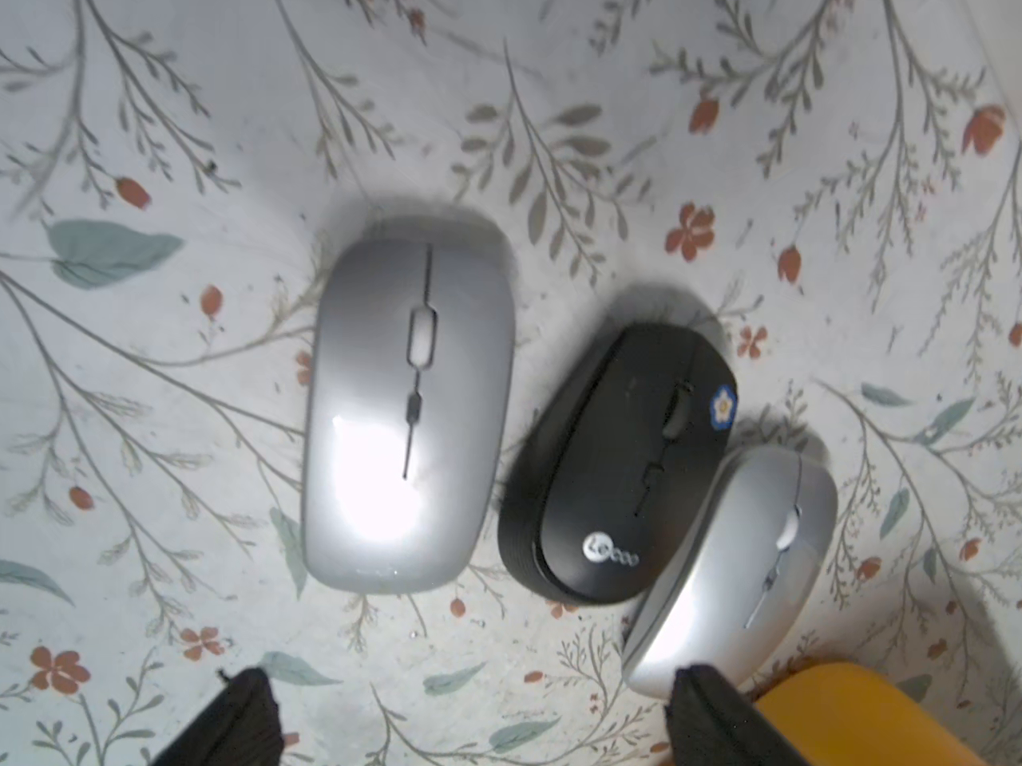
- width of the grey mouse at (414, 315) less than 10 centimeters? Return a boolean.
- true
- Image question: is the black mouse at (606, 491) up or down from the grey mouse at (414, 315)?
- down
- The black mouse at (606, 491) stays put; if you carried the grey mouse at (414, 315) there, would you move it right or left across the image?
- right
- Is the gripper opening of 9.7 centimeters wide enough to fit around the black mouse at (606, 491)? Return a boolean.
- true
